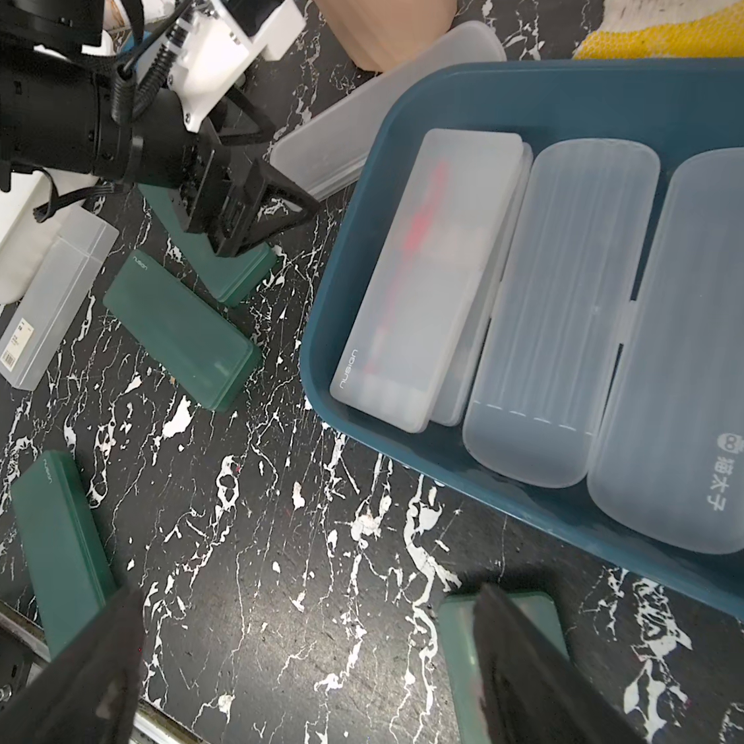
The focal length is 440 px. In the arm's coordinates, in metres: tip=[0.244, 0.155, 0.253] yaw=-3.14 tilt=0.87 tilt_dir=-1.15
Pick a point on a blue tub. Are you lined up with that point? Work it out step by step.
Blue tub: at (677, 92)
Going straight down, the gripper lands at: (463, 541)
Gap right in the image ≈ 0.150 m
Gap up in the image ≈ 0.239 m
Image right, in the arm's axes = (cos(yaw), sin(yaw)) = (cos(-3.14), sin(-3.14)) = (-1.000, -0.002)
Image up, in the arm's axes = (-sin(yaw), cos(yaw)) = (0.002, -1.000)
Move = gap right · image right + gap up · image up = 0.150 · (-1.000, -0.002) + 0.239 · (0.002, -1.000) = (-0.150, -0.239) m
Target = tip + move = (0.244, 0.155) + (-0.150, -0.239) = (0.094, -0.084) m
Distance to move = √((-0.150)² + (-0.239)²) = 0.282 m
Lined up (within 0.02 m)? 0.282 ≥ 0.02, so no
